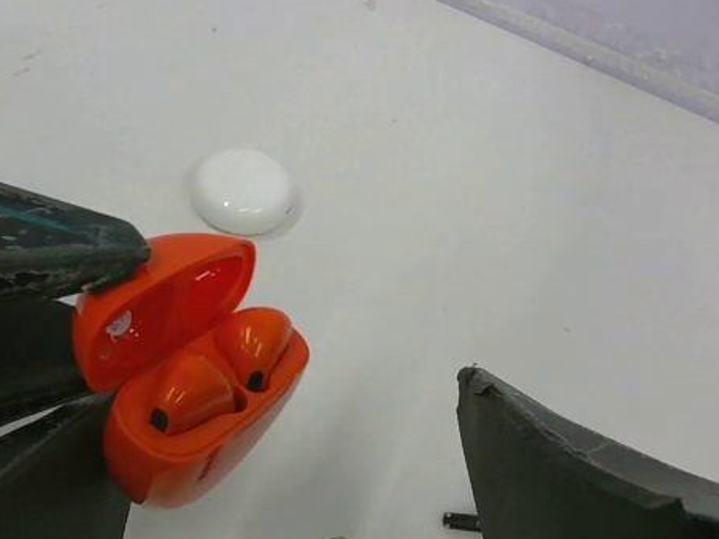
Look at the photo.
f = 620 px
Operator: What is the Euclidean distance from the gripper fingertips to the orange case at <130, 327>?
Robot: 5.4 centimetres
